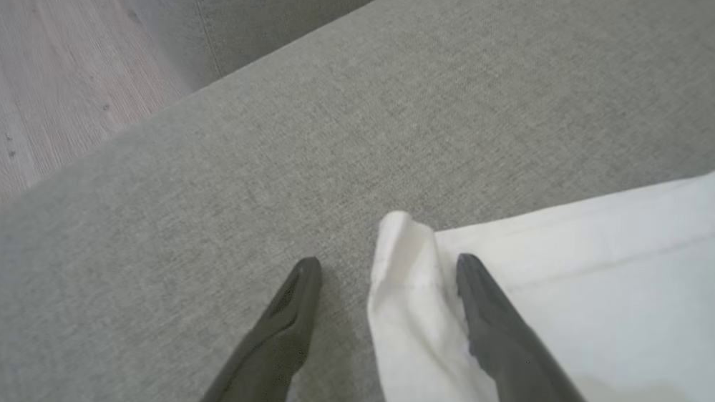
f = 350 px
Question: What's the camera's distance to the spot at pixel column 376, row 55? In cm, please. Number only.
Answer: 14.5

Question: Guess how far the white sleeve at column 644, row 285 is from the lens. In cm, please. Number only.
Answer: 8.9

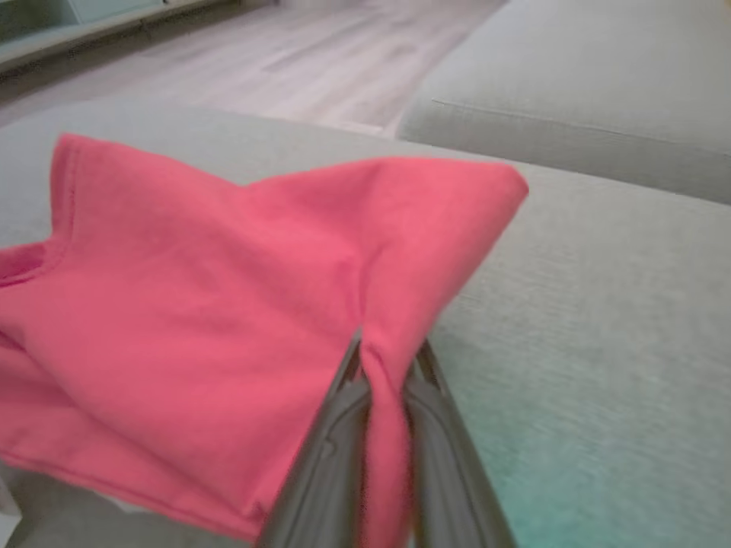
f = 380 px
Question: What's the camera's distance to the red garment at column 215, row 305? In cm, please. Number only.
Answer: 13.2

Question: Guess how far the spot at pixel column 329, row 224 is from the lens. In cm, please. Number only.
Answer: 13.9

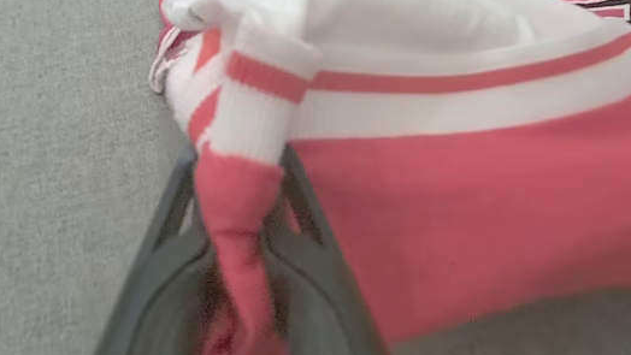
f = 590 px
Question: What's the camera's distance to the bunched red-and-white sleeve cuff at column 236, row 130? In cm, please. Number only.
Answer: 7.5

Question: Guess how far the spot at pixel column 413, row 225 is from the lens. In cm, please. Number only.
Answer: 12.2

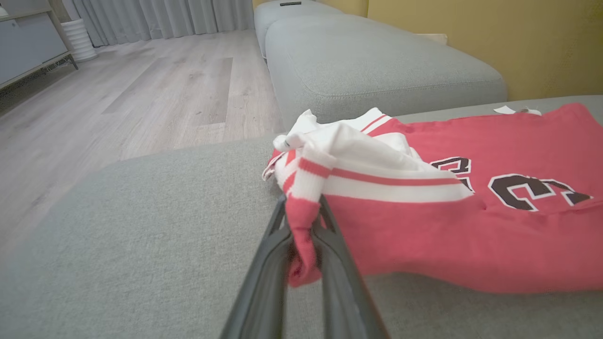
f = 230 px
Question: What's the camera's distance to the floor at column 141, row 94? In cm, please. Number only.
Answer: 146.7

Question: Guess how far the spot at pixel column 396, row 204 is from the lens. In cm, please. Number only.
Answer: 11.6

